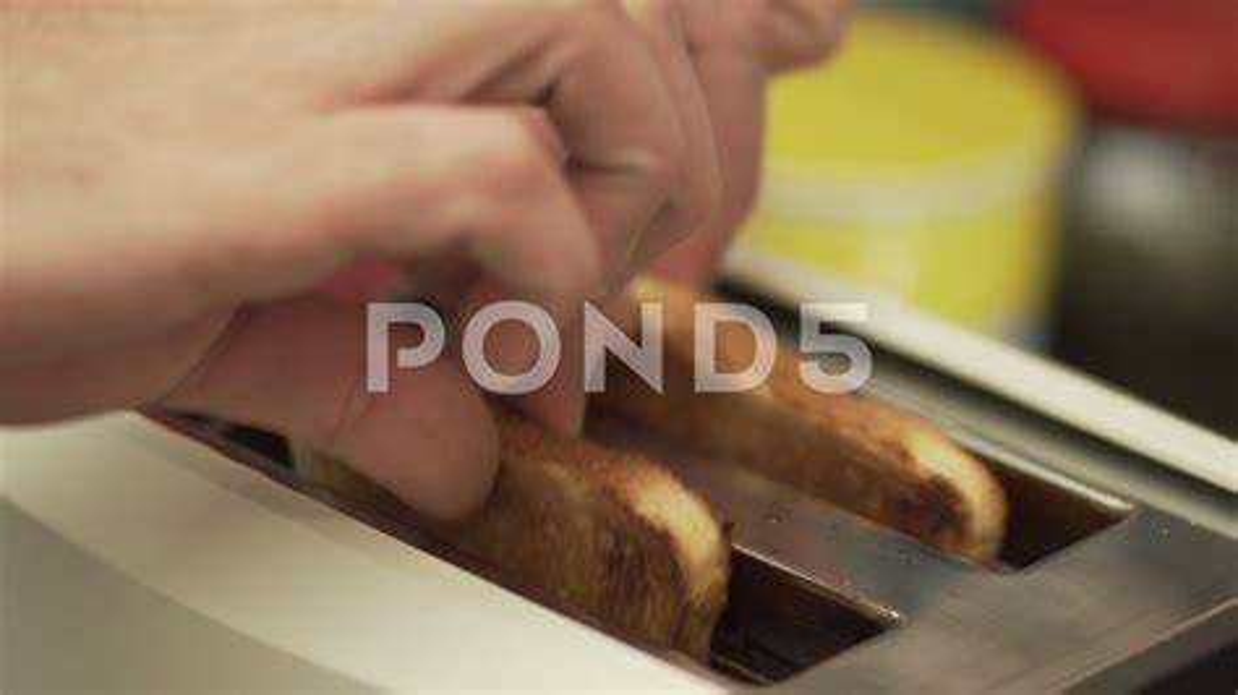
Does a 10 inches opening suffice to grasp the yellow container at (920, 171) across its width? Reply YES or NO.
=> YES
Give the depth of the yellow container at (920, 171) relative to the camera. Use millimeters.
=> 1060 millimeters
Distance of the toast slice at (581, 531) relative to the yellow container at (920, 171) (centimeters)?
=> 48.8 centimeters
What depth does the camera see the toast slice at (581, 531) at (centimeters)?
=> 59.2 centimeters
